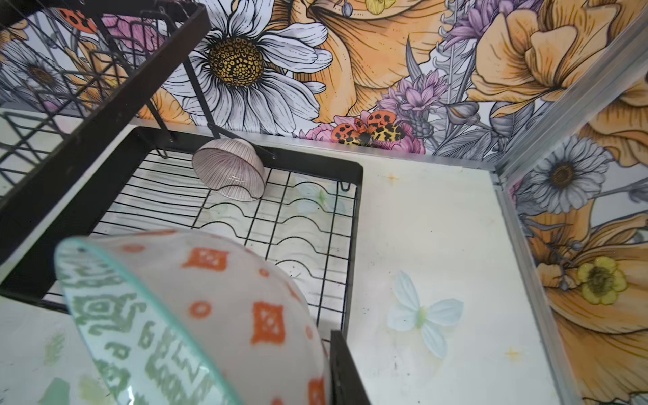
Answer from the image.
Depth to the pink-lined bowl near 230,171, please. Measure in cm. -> 40.1 cm
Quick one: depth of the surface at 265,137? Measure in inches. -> 20.4 in
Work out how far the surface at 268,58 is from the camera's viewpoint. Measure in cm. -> 38.9 cm
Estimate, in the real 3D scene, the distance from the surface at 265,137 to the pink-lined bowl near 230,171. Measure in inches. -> 6.0 in
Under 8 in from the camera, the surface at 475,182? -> no
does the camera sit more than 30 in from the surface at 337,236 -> no
